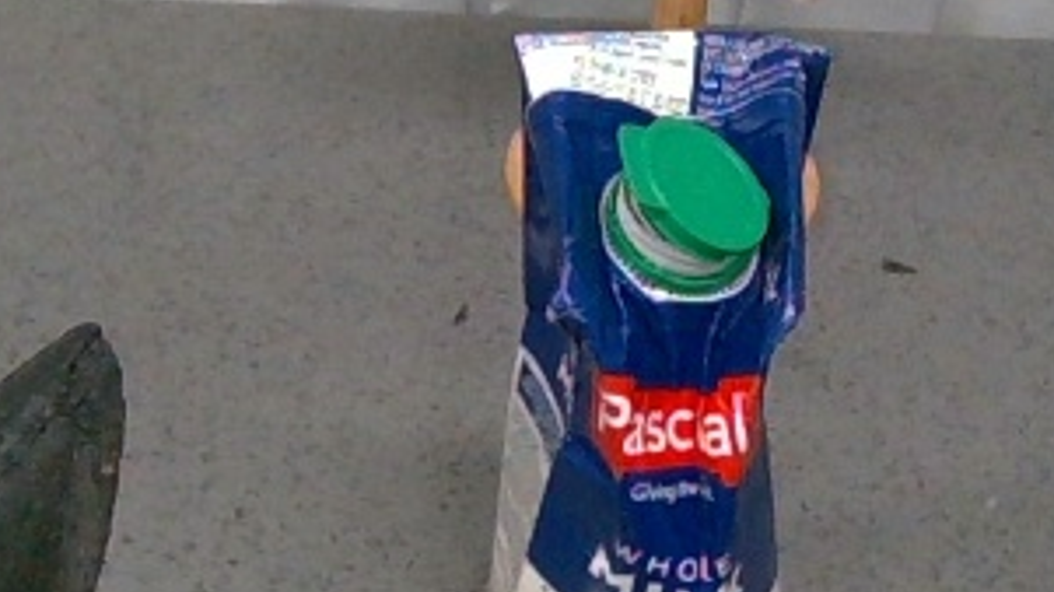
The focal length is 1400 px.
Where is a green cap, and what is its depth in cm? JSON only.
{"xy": [688, 208], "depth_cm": 25.7}
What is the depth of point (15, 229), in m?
0.54
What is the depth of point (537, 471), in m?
0.31
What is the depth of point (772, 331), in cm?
26.1
